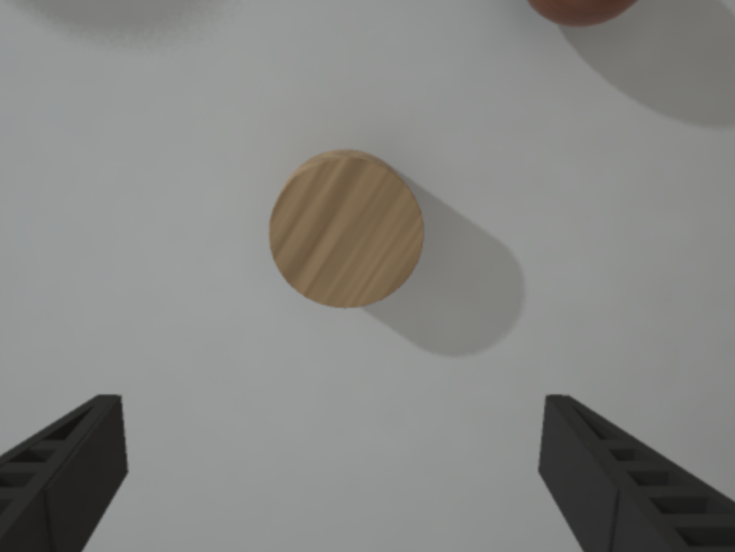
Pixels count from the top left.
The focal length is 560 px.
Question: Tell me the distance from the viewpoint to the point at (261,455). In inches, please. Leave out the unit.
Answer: 9.2

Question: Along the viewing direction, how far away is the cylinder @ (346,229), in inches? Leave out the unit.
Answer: 7.0

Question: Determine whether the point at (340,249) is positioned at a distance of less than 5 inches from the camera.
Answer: no

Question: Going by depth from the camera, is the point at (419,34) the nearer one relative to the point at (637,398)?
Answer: yes

